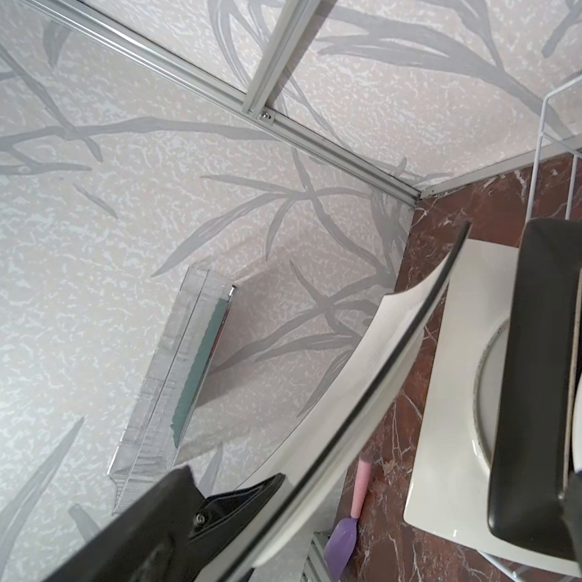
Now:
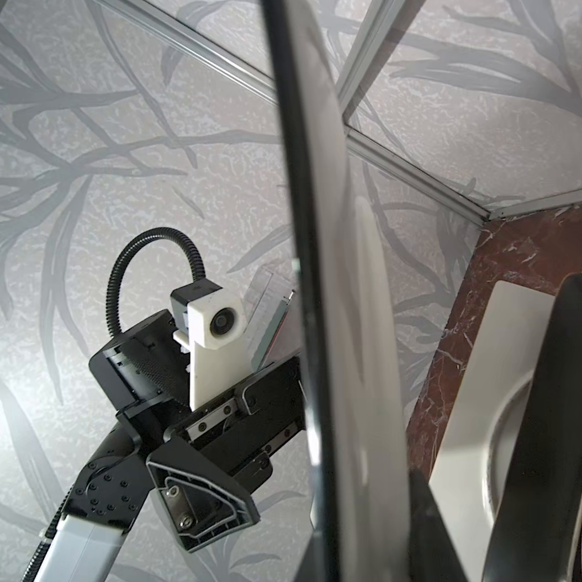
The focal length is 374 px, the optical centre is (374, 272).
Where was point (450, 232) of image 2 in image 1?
[385, 214]
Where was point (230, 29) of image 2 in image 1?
[130, 1]
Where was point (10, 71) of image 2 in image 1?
out of view
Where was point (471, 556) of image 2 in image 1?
[467, 499]
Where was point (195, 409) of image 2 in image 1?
moved
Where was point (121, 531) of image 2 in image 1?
moved
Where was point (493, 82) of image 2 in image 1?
[423, 57]
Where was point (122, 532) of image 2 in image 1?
moved
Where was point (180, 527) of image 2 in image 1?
moved
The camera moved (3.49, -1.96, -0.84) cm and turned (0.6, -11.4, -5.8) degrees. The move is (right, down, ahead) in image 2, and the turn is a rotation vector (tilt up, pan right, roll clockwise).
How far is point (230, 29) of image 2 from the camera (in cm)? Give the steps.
Match in image 1: (130, 1)
Lens distortion: small, but non-square pixels can throw off triangulation
Estimated depth: about 62.7 cm
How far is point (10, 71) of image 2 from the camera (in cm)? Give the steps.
Match in image 1: out of view, so can't triangulate
Estimated depth: about 62.4 cm
